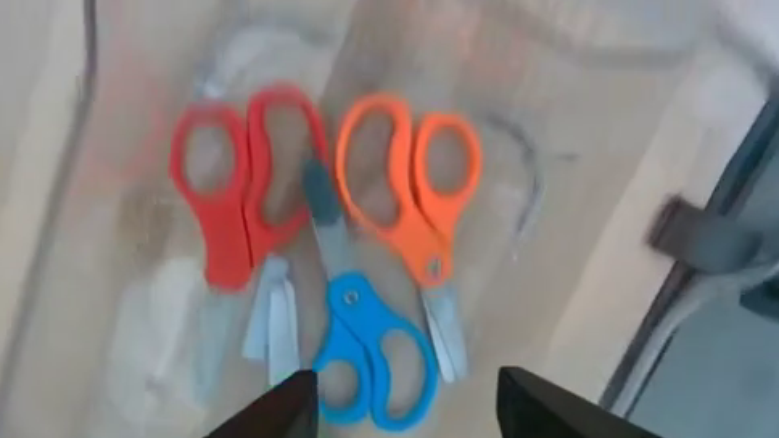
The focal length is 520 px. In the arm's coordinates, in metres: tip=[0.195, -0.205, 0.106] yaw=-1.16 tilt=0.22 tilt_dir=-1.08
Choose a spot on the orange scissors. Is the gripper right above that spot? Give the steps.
Orange scissors: pixel (417, 237)
Going straight down, the gripper lands at: (321, 255)
Gap right in the image: about 0.039 m
Gap up in the image: about 0.006 m
Image right, in the arm's axes = (cos(yaw), sin(yaw)) = (cos(-1.16), sin(-1.16)) = (0.399, -0.917)
Image up, in the arm's axes = (-sin(yaw), cos(yaw)) = (0.917, 0.399)
Move = gap right * image right + gap up * image up = 0.039 * (0.399, -0.917) + 0.006 * (0.917, 0.399) = (0.021, -0.033) m
Target = tip + move = (0.195, -0.205) + (0.021, -0.033) = (0.216, -0.238) m
Length of the move = sqrt(0.021^2 + (-0.033)^2) = 0.039 m
Lined up (within 0.02 m)? 0.039 >= 0.02, so no
